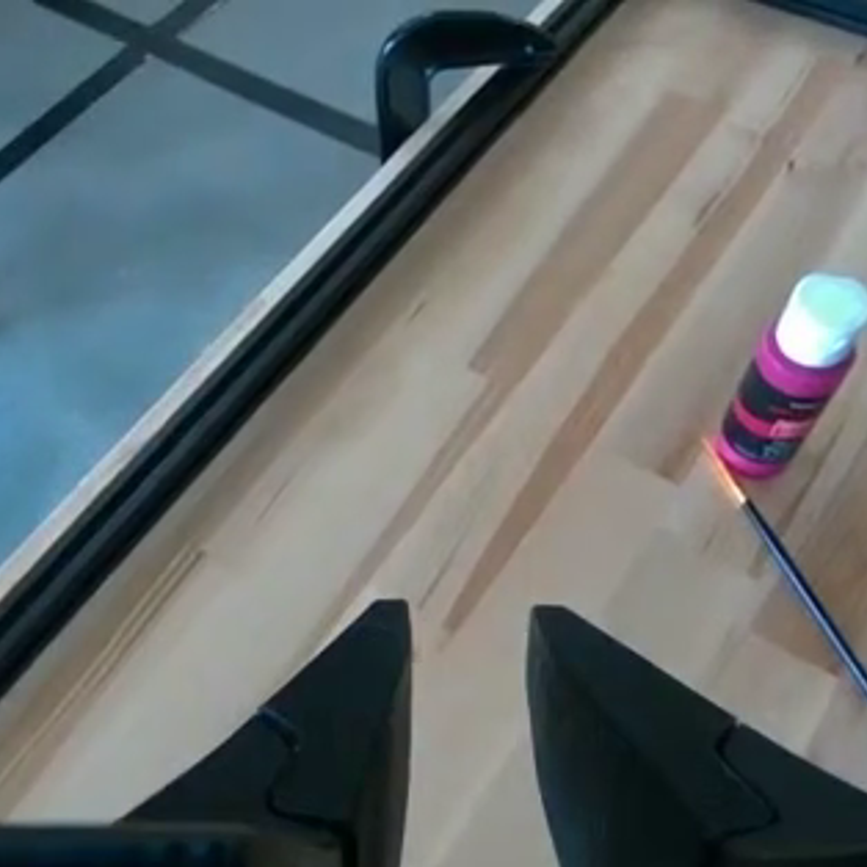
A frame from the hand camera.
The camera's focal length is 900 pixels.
the small magenta bottle measured width:
31 mm
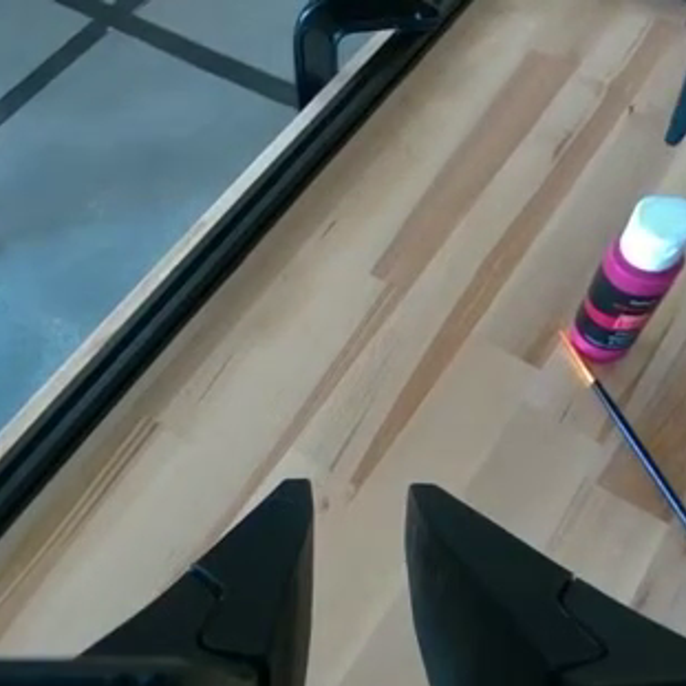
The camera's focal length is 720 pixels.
the small pink bottle @ x=642, y=263 measured width:
31 mm
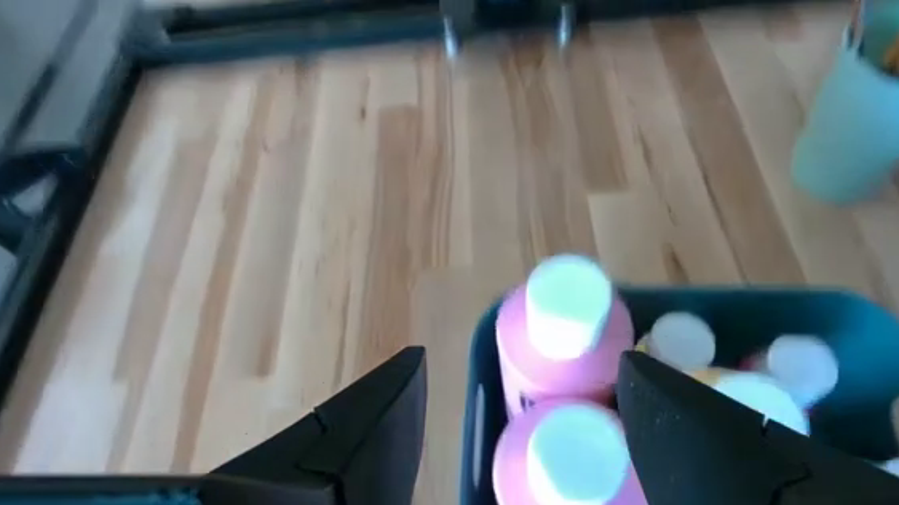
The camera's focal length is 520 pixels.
the white cap @ x=567, y=290 measured width:
26 mm
